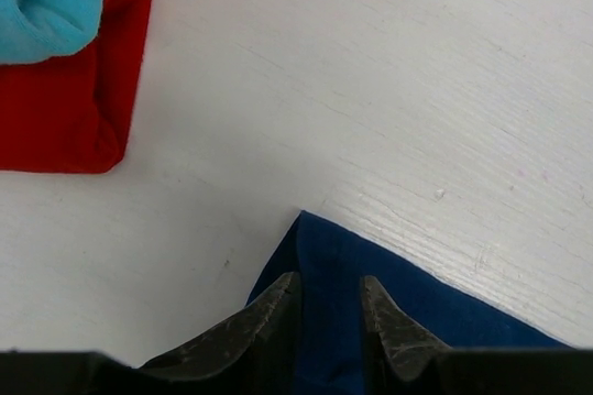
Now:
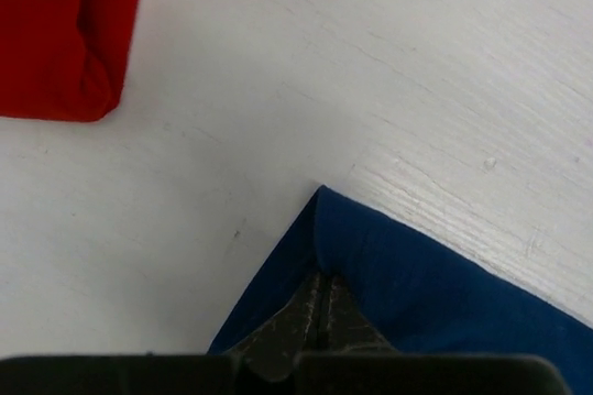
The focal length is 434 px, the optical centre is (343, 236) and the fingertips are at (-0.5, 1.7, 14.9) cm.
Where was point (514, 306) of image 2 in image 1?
[465, 309]
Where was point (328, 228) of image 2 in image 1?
[308, 242]
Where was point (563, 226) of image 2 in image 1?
[505, 243]
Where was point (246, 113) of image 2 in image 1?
[232, 161]
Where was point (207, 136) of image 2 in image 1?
[199, 181]
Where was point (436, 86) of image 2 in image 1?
[390, 132]
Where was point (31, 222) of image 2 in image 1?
[47, 260]
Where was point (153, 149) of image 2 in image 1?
[153, 193]
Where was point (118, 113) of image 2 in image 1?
[123, 165]
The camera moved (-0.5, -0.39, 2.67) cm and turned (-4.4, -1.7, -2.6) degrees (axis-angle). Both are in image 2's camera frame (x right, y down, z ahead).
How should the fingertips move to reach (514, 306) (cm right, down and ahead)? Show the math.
In image 1: (465, 309)
Lens distortion: small
Corrected for the turn = (465, 309) rotated by (4.4, 1.7, 2.6) degrees = (475, 281)
Parallax in x = 475 − 514 = -39 px
Pixels from centre = 475 − 343 = 132 px
Depth = (focal length × move right − pixels from centre × move ahead) ÷ parallax = (434 × (-0.5) − 132 × 2.67) ÷ (-39) = (-217 − 352.44) ÷ (-39) = -569.44 ÷ (-39) = 14.6 cm
Right of the camera = (x − centre x) × depth ÷ focal length = (514 − 343) × 14.6 ÷ 434 = 5.8 cm
Down from the camera = (y − centre y) × depth ÷ focal length = (306 − 236) × 14.6 ÷ 434 = 2.4 cm
Offset = (right, down, depth) − fingertips = (5.8, 2.4, 14.6) − (-0.5, 1.7, 14.9) = (6.3, 0.7, -0.3) cm
Between the fingers? no
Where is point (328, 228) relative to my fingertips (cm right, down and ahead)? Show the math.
In image 1: (308, 242)
Lens distortion: too large to triangulate
Depth ≈ 14.7 cm
Right of the camera = (x − centre x) × depth ÷ focal length = (328 − 343) × 14.7 ÷ 434 = -0.5 cm
Down from the camera = (y − centre y) × depth ÷ focal length = (228 − 236) × 14.7 ÷ 434 = -0.3 cm
Offset = (right, down, depth) − fingertips = (-0.5, -0.3, 14.7) − (-0.5, 1.7, 14.9) = (0.0, -2.0, -0.2) cm
Between the fingers? maybe
